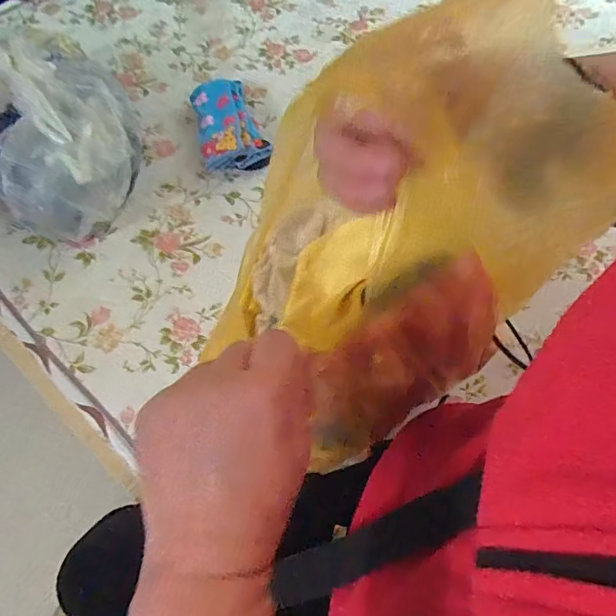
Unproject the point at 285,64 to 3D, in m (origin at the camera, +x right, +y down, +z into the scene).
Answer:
(-0.038, -0.419, 0.819)

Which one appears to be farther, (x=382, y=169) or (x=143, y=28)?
(x=143, y=28)

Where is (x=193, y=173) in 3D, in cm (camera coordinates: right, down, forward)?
(-16.9, -19.9, 70.6)

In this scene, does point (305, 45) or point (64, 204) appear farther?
point (305, 45)

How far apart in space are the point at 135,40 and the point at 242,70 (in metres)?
0.193

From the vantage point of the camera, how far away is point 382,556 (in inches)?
12.47

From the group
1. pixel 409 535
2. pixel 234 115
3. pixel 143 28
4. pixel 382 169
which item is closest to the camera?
pixel 382 169

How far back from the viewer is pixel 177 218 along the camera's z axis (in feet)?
2.189

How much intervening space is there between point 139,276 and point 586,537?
571 millimetres

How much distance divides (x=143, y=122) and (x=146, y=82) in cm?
9.0

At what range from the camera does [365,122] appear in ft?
0.748

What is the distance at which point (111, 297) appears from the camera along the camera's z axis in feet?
1.965

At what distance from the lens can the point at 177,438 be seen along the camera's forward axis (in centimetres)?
21.0

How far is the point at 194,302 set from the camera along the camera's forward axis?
610 mm

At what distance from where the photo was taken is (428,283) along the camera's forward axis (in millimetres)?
342

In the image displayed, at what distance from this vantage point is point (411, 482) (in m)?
0.342

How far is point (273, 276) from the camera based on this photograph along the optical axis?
14.15 inches

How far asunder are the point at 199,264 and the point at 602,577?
1.862 ft

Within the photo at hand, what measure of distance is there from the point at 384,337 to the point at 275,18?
2.597 feet

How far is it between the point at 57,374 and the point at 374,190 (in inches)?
18.68

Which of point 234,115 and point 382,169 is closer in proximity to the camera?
point 382,169

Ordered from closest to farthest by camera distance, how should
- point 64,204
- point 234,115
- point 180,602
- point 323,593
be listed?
point 180,602 < point 323,593 < point 64,204 < point 234,115

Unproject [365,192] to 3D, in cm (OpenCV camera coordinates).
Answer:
(2.8, -5.7, 23.7)
